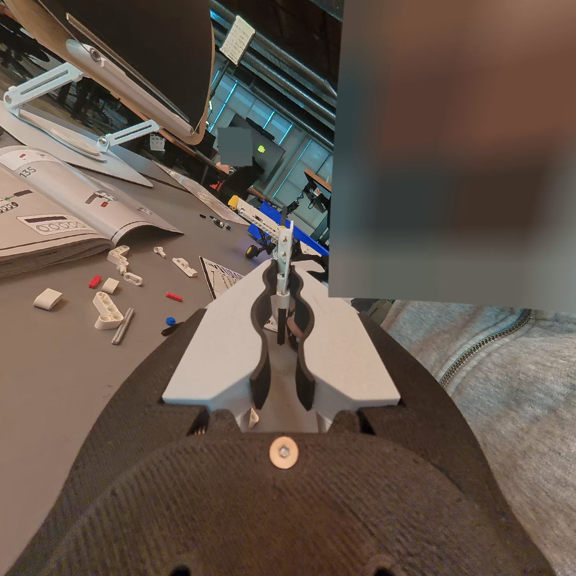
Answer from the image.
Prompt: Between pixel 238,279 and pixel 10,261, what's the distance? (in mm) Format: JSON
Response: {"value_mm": 260}

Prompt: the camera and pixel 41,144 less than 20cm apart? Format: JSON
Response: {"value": false}

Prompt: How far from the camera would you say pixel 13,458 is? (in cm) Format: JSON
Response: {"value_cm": 9.5}

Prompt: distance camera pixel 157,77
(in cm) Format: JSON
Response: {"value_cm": 37.5}

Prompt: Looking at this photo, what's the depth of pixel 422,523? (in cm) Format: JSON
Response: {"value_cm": 4.1}

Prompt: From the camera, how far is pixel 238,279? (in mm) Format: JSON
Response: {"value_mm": 396}

